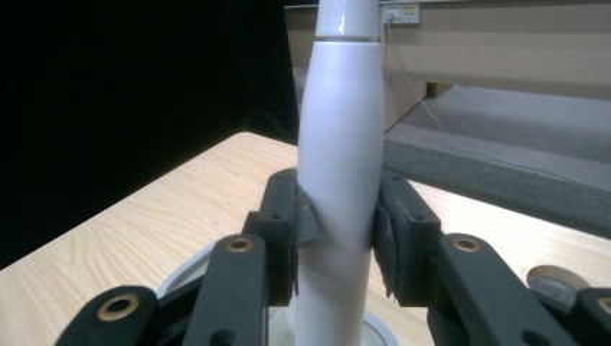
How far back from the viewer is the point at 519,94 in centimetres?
184.4

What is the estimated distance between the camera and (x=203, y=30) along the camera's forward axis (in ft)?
3.299

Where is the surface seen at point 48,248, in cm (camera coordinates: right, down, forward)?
(-35.5, 10.5, 43.0)

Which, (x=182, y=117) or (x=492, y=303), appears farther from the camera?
(x=182, y=117)

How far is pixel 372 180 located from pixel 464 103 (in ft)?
6.670

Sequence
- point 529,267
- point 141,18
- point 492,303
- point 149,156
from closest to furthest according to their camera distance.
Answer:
point 492,303 → point 529,267 → point 141,18 → point 149,156

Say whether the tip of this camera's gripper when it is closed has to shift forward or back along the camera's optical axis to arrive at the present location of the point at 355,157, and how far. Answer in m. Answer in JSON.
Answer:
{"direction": "back", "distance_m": 0.028}

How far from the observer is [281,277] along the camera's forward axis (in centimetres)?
7.4

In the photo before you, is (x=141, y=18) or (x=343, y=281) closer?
(x=343, y=281)

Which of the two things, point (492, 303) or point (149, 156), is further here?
point (149, 156)

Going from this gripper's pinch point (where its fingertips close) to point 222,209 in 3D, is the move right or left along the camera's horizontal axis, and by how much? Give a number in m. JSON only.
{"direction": "left", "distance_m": 0.124}

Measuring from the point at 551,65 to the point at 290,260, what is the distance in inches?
56.47

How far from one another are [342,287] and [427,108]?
1.953 meters

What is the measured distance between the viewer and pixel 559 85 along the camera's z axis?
1135 millimetres

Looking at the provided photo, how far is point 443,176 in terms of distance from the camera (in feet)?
4.435

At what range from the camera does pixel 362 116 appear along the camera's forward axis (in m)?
0.084

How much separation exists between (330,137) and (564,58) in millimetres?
1404

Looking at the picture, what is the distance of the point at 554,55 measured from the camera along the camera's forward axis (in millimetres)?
1103

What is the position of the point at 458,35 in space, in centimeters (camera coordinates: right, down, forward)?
(61.7, -55.2, 124.8)

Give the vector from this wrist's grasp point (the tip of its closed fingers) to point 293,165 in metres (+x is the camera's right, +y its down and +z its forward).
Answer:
(-0.028, -0.019, 0.394)

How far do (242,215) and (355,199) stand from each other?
353mm

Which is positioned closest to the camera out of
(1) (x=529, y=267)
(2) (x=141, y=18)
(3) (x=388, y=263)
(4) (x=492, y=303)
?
(4) (x=492, y=303)

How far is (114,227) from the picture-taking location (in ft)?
1.458

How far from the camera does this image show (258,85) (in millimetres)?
1251

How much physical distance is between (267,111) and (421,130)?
0.856 m

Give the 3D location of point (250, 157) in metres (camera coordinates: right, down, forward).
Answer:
(-0.095, -0.026, 0.543)

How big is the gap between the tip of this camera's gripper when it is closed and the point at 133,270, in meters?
0.354
